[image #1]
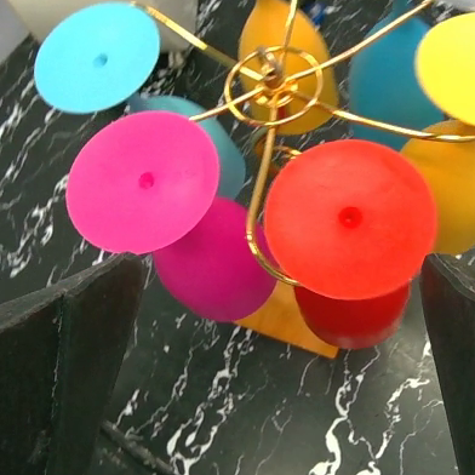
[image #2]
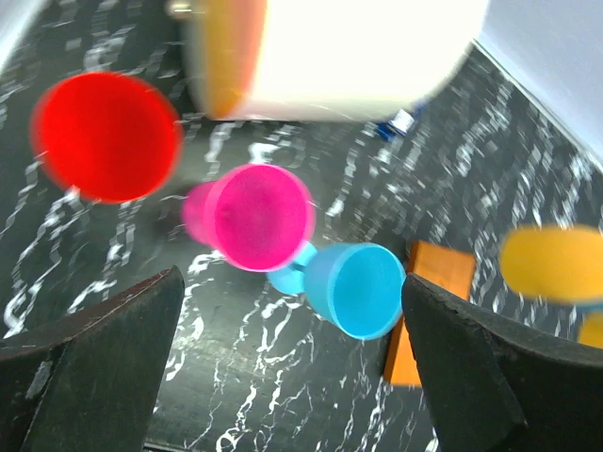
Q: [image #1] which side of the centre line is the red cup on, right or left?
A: Right.
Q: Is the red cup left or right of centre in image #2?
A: Left.
